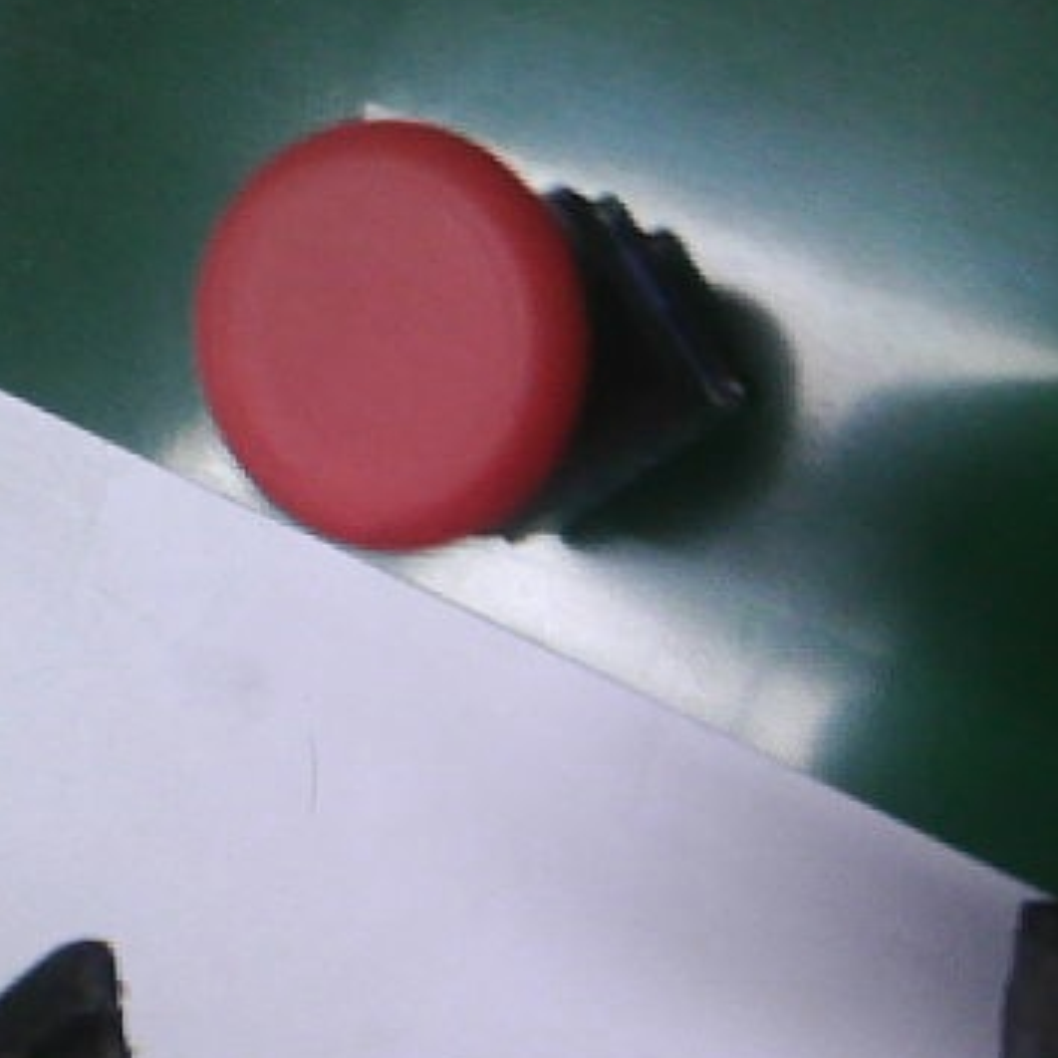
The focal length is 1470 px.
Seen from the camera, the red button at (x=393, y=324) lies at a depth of 12.6 cm.
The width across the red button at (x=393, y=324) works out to 3.6 cm.
